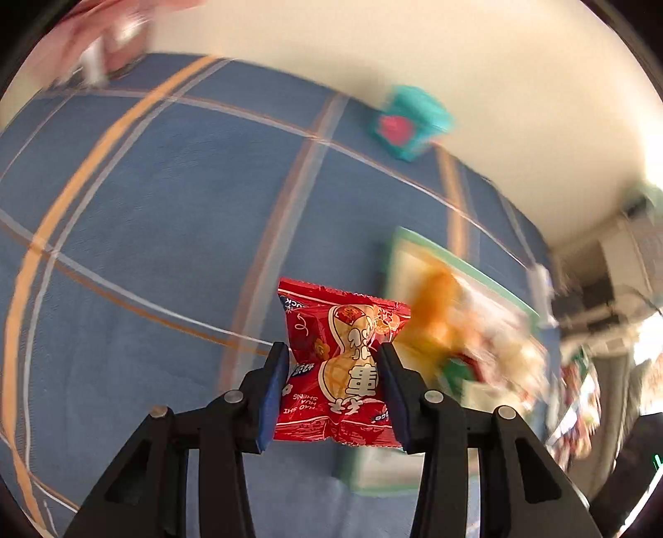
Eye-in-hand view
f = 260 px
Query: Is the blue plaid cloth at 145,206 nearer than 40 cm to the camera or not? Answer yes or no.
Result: yes
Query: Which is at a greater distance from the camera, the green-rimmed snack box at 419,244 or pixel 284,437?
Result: the green-rimmed snack box at 419,244
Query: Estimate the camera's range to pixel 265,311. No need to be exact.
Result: 19 cm
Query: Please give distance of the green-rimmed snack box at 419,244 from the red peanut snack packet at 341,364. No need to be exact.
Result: 17 cm
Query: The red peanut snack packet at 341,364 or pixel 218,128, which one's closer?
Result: the red peanut snack packet at 341,364
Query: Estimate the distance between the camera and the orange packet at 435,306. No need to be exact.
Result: 20 cm
